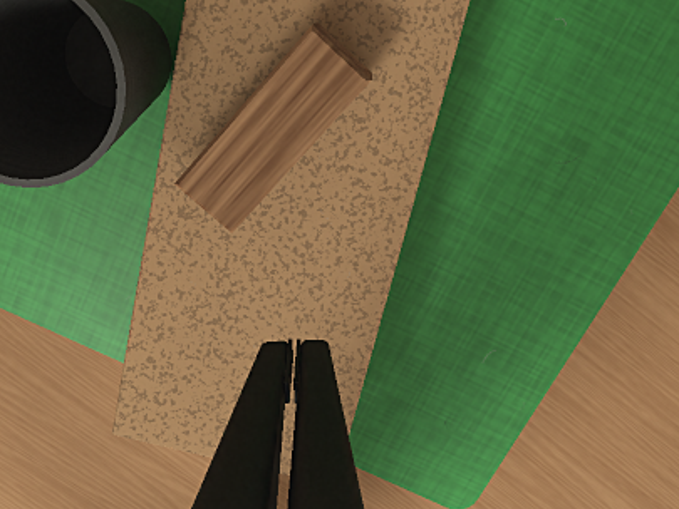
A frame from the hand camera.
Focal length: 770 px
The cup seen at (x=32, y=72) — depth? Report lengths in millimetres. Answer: That's 335 millimetres.
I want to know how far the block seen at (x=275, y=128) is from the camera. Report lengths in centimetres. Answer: It's 27 centimetres away.
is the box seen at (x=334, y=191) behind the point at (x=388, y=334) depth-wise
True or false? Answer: false
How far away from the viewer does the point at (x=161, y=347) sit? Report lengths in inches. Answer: It's roughly 13 inches from the lens.
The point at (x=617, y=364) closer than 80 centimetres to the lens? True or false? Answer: true
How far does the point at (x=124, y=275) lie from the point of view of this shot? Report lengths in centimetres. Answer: Depth: 40 centimetres.
